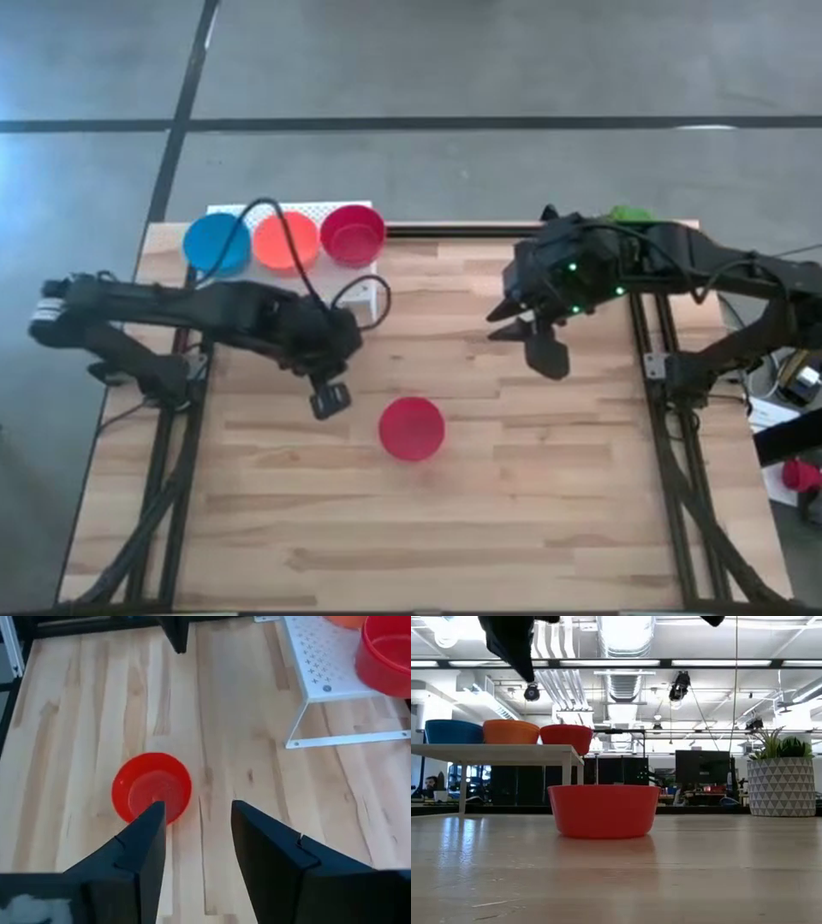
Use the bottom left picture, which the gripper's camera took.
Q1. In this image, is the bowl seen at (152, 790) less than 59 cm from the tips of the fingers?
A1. yes

